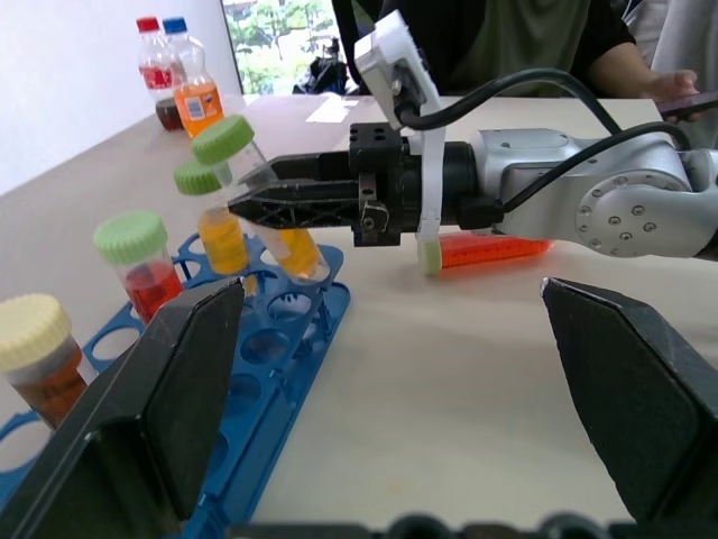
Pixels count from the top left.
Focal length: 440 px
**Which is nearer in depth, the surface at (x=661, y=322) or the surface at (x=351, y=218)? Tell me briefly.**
It looks like the surface at (x=661, y=322) is nearer.

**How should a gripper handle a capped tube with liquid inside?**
Grip gently and keep upright

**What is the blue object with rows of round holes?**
It is a plastic rack for holding tubes.

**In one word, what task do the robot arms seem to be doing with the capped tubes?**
Sorting

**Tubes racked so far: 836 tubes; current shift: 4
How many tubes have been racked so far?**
836 tubes

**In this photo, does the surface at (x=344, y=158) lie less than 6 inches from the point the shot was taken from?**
nope

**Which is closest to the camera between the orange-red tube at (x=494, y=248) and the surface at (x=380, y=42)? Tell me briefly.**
The surface at (x=380, y=42) is closest.

